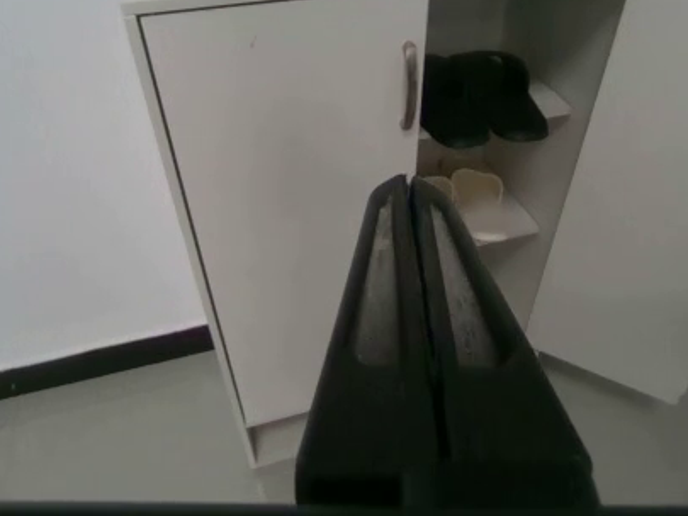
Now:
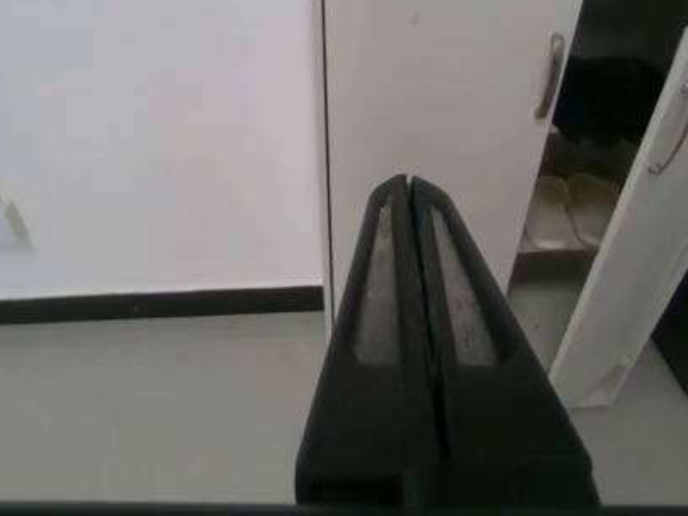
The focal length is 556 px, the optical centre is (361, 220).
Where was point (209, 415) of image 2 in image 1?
[114, 488]
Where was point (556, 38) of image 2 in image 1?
[407, 46]
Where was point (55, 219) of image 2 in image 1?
out of view
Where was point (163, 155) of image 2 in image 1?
[11, 214]
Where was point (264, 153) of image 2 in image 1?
[129, 196]
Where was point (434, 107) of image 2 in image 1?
[292, 133]
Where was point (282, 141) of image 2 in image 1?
[147, 180]
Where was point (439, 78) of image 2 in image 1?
[291, 103]
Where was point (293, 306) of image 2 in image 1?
[193, 349]
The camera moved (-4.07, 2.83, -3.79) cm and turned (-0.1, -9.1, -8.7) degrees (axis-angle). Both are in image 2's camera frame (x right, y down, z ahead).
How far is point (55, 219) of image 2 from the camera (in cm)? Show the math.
In image 1: out of view, so can't triangulate
Estimated depth ≈ 90.8 cm
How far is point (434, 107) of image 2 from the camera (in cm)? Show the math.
In image 1: (292, 133)
Lens distortion: small
With the camera's turn undone = (292, 133) rotated by (0.1, 9.1, 8.7) degrees = (394, 130)
Parallax in x = 394 - 434 = -40 px
Pixels from centre = 394 - 361 = 33 px
Depth = (focal length · move right - pixels from centre · move ahead) / parallax = (556 · (-4.07) - 33 · (-3.79)) / (-40) = (-2262.92 - (-125.07)) / (-40) = -2137.85 / (-40) = 53.4 cm
